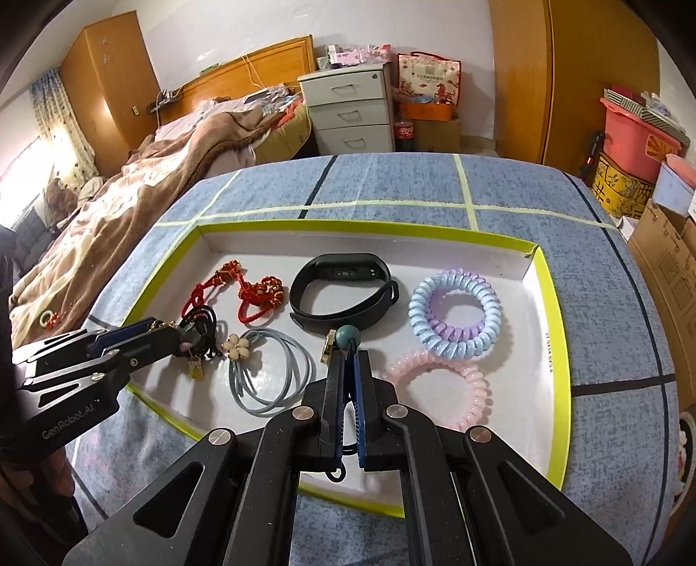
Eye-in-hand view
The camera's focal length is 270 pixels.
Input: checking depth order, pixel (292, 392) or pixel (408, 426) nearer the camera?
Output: Pixel (408, 426)
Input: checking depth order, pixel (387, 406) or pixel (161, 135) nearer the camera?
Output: Pixel (387, 406)
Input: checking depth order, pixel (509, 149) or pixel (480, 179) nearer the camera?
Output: Pixel (480, 179)
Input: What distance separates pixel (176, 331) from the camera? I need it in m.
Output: 0.144 metres
